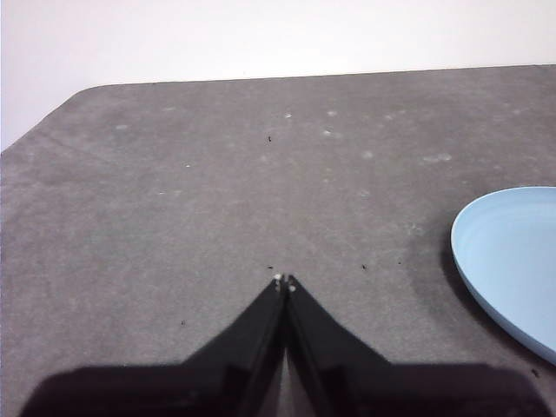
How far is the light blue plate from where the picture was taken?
12.6 inches
